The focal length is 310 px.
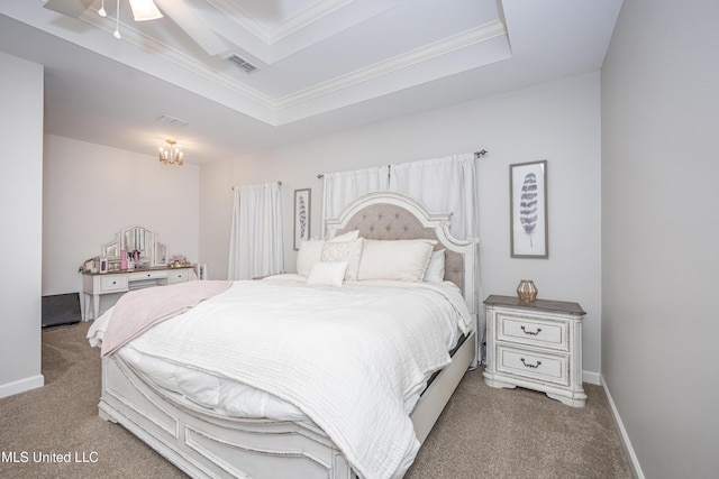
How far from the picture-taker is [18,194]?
7.75 ft

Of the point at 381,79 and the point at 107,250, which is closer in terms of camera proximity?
the point at 381,79

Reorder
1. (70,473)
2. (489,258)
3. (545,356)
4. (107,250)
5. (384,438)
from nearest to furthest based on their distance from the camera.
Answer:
(384,438)
(70,473)
(545,356)
(489,258)
(107,250)

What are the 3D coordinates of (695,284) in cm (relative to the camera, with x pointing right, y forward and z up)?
(109, 101, -15)

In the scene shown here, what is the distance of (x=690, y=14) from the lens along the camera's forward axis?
104 cm

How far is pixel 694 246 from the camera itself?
40.3 inches

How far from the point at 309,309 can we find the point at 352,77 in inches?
94.5

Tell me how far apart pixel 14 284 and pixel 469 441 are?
338 cm

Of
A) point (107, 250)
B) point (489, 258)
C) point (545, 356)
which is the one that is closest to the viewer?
point (545, 356)

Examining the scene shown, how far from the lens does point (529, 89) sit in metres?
2.75

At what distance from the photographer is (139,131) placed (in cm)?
388

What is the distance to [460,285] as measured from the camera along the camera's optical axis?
282 cm

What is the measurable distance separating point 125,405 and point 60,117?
3.40 metres

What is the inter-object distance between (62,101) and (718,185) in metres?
4.59

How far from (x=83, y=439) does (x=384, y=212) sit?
2789mm

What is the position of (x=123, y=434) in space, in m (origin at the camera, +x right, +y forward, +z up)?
(-1.39, 1.83, -1.15)

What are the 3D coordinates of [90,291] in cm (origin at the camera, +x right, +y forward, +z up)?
(-359, 416, -69)

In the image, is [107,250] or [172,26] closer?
[172,26]

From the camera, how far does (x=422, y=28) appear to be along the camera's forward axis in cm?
240

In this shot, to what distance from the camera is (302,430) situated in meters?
1.11

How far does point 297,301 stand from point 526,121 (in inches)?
98.0

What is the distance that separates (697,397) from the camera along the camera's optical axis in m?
0.99

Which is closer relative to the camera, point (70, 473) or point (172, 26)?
point (70, 473)
